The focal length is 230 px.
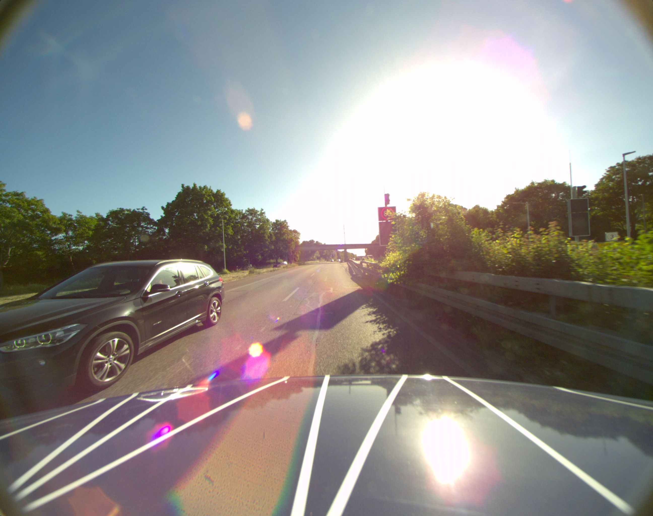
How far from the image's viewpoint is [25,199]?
1124 inches

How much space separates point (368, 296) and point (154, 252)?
1746 inches

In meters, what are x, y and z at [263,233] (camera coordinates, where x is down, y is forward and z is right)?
(-6.19, 52.26, -14.61)

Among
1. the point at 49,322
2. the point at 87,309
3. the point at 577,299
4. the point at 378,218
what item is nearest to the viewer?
the point at 49,322

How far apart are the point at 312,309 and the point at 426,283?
370 cm

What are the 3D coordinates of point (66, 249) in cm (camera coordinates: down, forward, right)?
(-165, 3473, -3954)

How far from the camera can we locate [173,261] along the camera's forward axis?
4449cm

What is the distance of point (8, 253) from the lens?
2987 cm

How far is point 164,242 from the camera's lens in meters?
37.4

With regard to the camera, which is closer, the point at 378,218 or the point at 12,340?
the point at 12,340

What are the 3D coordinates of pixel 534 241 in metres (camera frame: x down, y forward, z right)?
(-0.29, 3.46, 3.12)

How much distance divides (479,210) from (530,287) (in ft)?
253

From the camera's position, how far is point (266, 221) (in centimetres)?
5459

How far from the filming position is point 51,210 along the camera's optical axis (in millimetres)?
31223

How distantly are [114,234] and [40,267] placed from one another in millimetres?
13553

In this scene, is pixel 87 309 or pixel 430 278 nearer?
pixel 87 309

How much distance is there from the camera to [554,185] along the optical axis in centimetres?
4825

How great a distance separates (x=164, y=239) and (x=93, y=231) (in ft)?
41.9

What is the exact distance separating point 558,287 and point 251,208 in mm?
57532

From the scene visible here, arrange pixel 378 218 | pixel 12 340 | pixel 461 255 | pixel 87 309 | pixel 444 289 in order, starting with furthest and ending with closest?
pixel 378 218
pixel 444 289
pixel 461 255
pixel 87 309
pixel 12 340

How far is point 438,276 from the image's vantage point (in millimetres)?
5201

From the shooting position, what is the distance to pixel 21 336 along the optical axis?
2.52m
